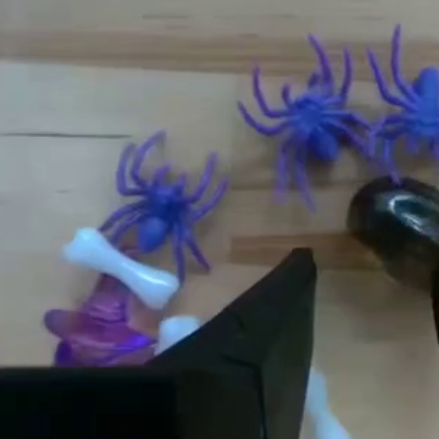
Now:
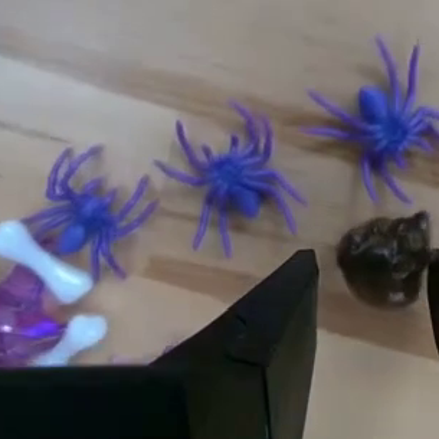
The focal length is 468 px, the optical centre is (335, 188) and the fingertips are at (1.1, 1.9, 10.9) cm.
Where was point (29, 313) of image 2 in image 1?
[117, 332]
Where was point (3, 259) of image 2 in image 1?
[87, 268]
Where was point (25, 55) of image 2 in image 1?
[79, 56]
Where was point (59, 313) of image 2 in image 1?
[148, 322]
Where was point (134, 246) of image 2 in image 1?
[214, 230]
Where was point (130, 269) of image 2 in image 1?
[213, 257]
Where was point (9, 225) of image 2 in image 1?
[85, 233]
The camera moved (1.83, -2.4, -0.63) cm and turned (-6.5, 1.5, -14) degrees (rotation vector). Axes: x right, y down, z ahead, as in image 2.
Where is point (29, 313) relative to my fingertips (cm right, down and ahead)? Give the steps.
Same point in image 1: (117, 332)
Lens distortion: small
Corrected for the turn = (117, 332) rotated by (6.5, -1.5, 14) degrees = (85, 220)
Shift in y = 220 − 313 = -93 px
Pixels from centre = 220 − 188 = 32 px
Depth = (focal length × move down − pixels from centre × move ahead) / shift = (468 × (-2.4) − 32 × (-0.63)) / (-93) = (-1123.2 − (-20.16)) / (-93) = -1103.04 / (-93) = 11.9 cm
Right of the camera = (x − centre x) × depth / focal length = (29 − 335) × 11.9 / 468 = -7.8 cm
Down from the camera = (y − centre y) × depth / focal length = (313 − 188) × 11.9 / 468 = 3.2 cm
Offset = (right, down, depth) − fingertips = (-7.8, 3.2, 11.9) − (1.1, 1.9, 10.9) = (-8.9, 1.3, 1.0) cm
Between the fingers? no
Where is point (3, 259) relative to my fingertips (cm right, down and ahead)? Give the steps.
Same point in image 1: (87, 268)
Lens distortion: small
Corrected for the turn = (87, 268) rotated by (6.5, -1.5, 14) degrees = (67, 151)
Shift in y = 151 − 259 = -108 px
Pixels from centre = 151 − 188 = -37 px
Depth = (focal length × move down − pixels from centre × move ahead) / shift = (468 × (-2.4) − (-37) × (-0.63)) / (-108) = (-1123.2 − 23.31) / (-108) = -1146.51 / (-108) = 10.6 cm
Right of the camera = (x − centre x) × depth / focal length = (3 − 335) × 10.6 / 468 = -7.5 cm
Down from the camera = (y − centre y) × depth / focal length = (259 − 188) × 10.6 / 468 = 1.6 cm
Offset = (right, down, depth) − fingertips = (-7.5, 1.6, 10.6) − (1.1, 1.9, 10.9) = (-8.6, -0.3, -0.3) cm
Between the fingers? no
